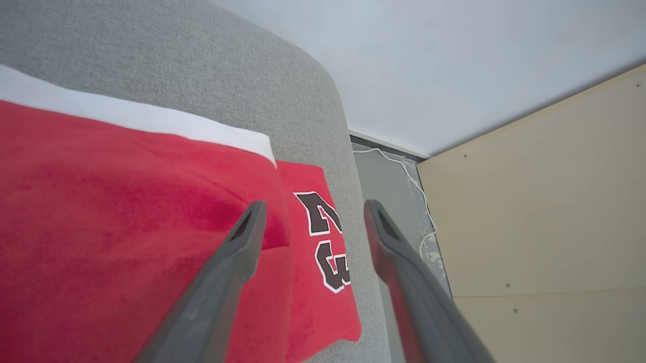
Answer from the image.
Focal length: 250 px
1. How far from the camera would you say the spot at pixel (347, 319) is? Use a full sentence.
From the look of it, the spot at pixel (347, 319) is 20.6 centimetres from the camera.
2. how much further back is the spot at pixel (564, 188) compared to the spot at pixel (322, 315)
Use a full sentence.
The spot at pixel (564, 188) is more remote from the camera than the spot at pixel (322, 315) by 42.8 centimetres.
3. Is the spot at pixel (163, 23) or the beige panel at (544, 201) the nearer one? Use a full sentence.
Comparing how far the spot at pixel (163, 23) and the beige panel at (544, 201) are from the camera, the nearer is the spot at pixel (163, 23).
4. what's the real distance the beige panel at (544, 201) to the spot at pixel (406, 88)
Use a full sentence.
The vector from the beige panel at (544, 201) to the spot at pixel (406, 88) has a length of 47.8 centimetres.
